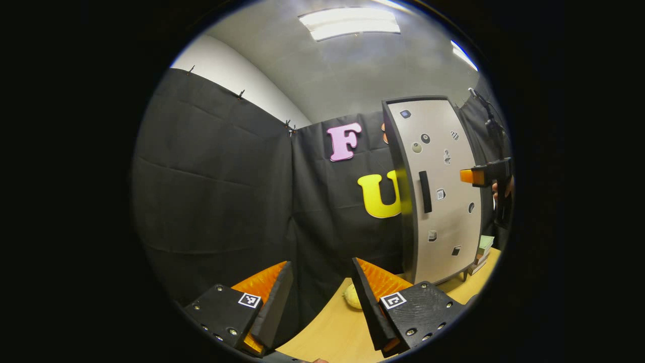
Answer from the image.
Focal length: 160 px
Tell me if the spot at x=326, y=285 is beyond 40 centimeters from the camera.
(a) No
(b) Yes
b
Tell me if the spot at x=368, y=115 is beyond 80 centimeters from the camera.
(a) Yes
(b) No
a
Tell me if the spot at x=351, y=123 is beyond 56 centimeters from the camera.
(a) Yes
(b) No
a
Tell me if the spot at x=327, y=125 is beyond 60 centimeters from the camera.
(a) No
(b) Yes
b
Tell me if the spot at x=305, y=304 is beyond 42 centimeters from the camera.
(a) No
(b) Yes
b
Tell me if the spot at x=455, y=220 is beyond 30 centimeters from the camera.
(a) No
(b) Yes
b
